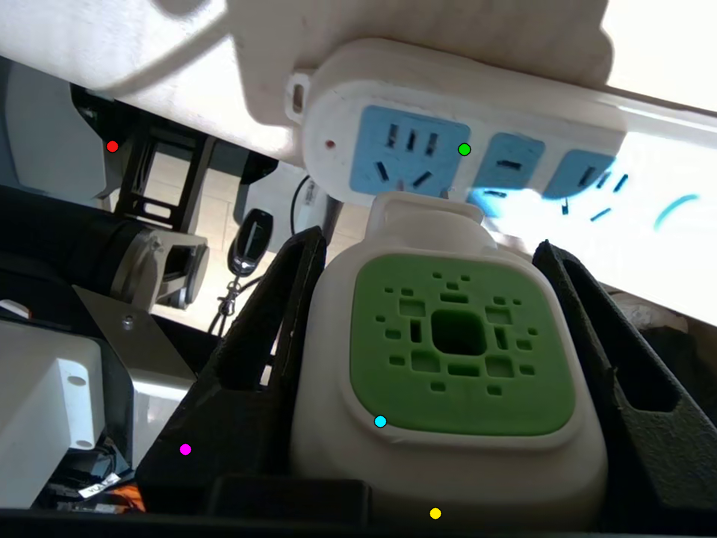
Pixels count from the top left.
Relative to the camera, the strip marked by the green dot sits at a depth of sixteen centimetres.
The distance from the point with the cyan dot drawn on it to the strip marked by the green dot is twelve centimetres.
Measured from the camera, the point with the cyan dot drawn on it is seven centimetres away.
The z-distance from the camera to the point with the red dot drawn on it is ninety centimetres.
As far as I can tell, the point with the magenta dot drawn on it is seven centimetres from the camera.
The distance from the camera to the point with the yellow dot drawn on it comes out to seven centimetres.
